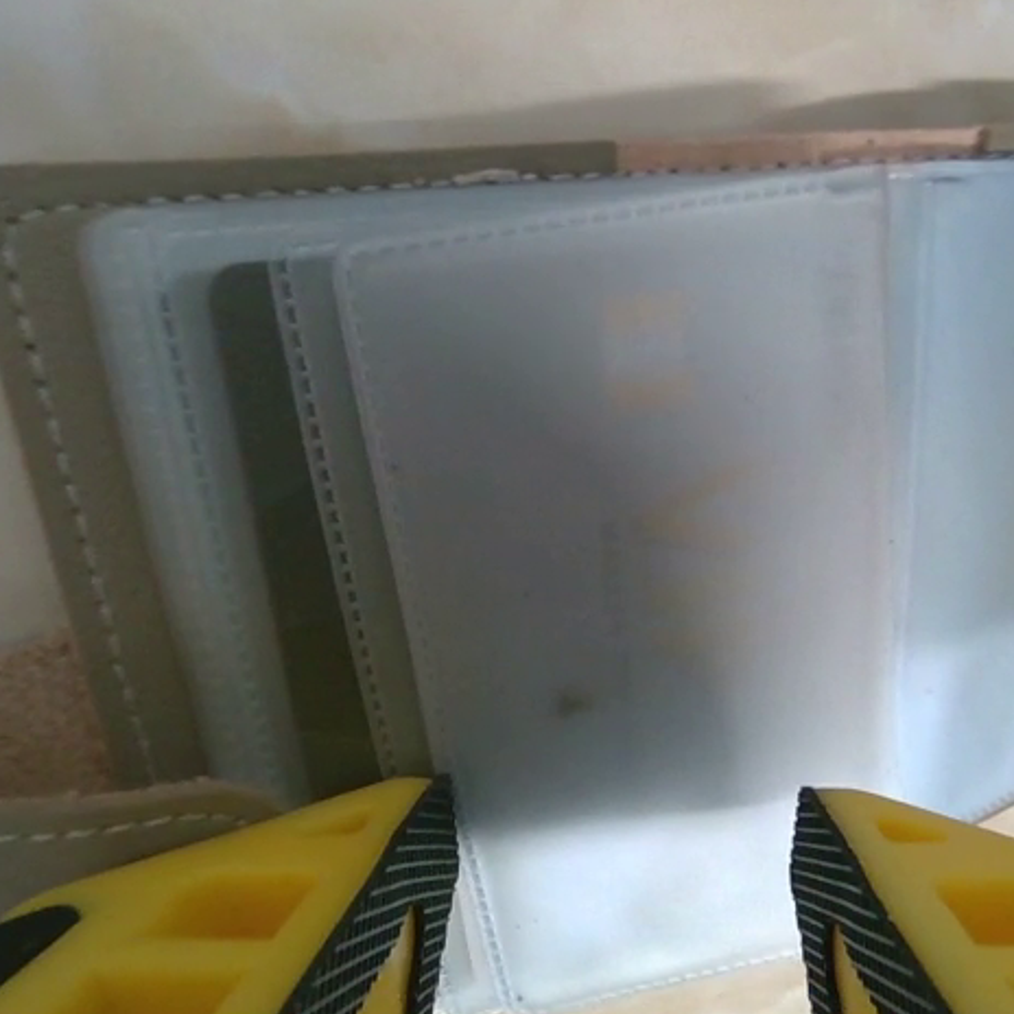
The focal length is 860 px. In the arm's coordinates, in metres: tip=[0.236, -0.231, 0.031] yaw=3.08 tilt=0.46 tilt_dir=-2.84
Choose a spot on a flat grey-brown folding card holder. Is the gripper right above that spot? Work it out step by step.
Flat grey-brown folding card holder: pixel (33, 462)
Going straight down, the gripper lands at: (591, 777)
Error right in the image: about -0.051 m
Error up in the image: about 0.042 m
Image right, in the arm's axes = (cos(yaw), sin(yaw)) = (cos(3.08), sin(3.08)) = (-0.998, 0.062)
Image up, in the arm's axes = (-sin(yaw), cos(yaw)) = (-0.062, -0.998)
Move = error right * image right + error up * image up = -0.051 * (-0.998, 0.062) + 0.042 * (-0.062, -0.998) = (0.048, -0.045) m
New position = tip + move = (0.236, -0.231) + (0.048, -0.045) = (0.284, -0.276) m
Distance to move = sqrt(0.048^2 + (-0.045)^2) = 0.066 m
Lined up (within 0.02 m)? 0.066 >= 0.02, so no
